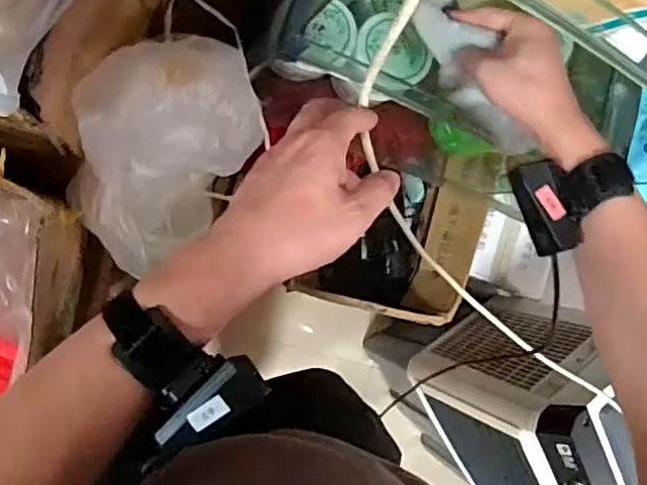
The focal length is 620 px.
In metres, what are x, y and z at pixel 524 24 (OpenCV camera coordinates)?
(0.155, -0.178, 0.456)

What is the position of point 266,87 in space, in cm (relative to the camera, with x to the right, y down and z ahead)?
(-8.7, -23.5, 91.5)

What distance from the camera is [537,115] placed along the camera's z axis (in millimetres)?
453

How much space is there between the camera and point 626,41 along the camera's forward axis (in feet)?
1.093

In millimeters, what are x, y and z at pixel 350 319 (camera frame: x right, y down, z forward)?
(70, 197, 1577)

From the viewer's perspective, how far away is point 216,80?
580mm

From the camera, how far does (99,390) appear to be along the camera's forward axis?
0.306 meters

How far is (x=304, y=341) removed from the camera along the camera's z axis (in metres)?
1.563

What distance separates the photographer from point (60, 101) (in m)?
0.491

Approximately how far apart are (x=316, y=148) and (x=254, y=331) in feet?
4.121

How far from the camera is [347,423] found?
2.699 feet

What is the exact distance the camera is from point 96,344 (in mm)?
319

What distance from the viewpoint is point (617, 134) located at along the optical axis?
2.038 feet
